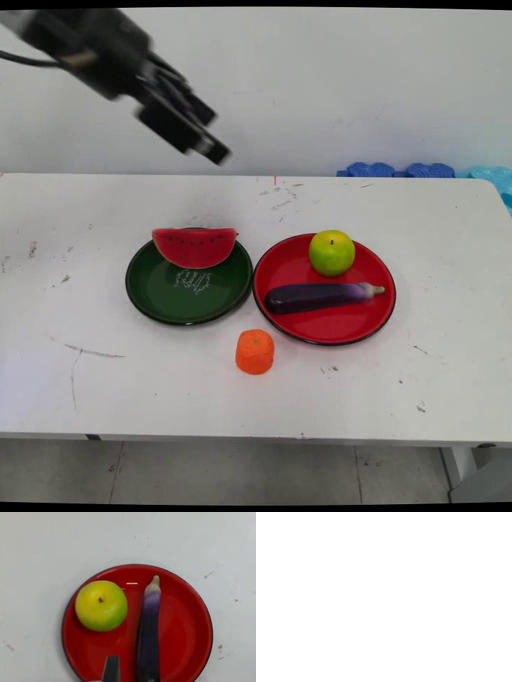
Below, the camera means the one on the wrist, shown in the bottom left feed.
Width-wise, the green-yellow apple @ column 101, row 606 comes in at 8.2 centimeters.
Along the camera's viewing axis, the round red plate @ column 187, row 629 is 56.0 centimeters out.
